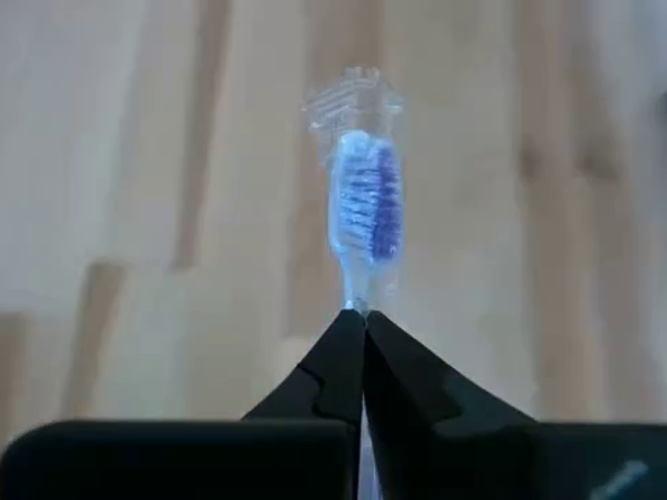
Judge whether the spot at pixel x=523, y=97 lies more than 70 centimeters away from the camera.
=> Nope.
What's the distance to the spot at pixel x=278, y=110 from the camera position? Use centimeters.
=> 23 centimeters.
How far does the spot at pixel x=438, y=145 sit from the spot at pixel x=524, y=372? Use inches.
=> 5 inches.
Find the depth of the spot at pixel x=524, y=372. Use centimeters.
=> 23 centimeters.
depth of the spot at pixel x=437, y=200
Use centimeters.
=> 25 centimeters.
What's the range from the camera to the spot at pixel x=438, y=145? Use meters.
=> 0.26 meters.
